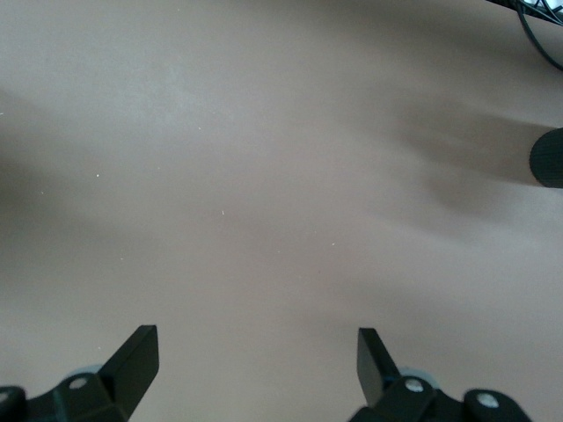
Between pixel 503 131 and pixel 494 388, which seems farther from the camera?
pixel 494 388

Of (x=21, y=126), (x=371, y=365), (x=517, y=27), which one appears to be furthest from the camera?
(x=21, y=126)

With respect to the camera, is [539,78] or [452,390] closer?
[539,78]

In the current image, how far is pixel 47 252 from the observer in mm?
592

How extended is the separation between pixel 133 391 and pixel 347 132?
49.7 centimetres

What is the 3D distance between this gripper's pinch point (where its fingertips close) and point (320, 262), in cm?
42.1

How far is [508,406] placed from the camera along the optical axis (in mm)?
93

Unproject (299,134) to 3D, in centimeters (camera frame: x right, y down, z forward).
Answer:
(2.6, -12.6, 55.5)

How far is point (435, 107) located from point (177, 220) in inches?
18.19

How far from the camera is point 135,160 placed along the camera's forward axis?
56.9 cm

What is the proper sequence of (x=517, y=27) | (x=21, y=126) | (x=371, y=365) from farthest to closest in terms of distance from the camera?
(x=21, y=126) > (x=517, y=27) > (x=371, y=365)

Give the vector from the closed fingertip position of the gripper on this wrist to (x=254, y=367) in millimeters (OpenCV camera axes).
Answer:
(-41, 217, 439)

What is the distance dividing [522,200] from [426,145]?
0.183 metres

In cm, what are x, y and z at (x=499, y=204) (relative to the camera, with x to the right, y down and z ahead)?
(35.5, -1.3, 55.6)

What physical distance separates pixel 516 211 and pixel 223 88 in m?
0.523

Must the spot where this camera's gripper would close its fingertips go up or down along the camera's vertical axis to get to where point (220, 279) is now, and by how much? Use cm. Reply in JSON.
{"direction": "down", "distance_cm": 5.5}

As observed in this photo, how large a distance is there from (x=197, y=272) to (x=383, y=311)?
32.6 centimetres

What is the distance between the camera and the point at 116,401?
0.373 feet

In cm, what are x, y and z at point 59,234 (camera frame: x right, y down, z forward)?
(-39.1, 3.8, 58.8)

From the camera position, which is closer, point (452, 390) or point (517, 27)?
point (517, 27)

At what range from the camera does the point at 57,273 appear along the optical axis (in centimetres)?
59.6

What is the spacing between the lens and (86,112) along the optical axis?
56.3cm

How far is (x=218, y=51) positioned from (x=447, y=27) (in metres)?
0.364

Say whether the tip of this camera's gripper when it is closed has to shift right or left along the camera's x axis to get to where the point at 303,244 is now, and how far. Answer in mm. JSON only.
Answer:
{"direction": "right", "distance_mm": 43}

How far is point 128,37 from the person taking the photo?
54.8cm

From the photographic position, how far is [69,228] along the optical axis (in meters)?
0.586

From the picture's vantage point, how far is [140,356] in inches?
5.15
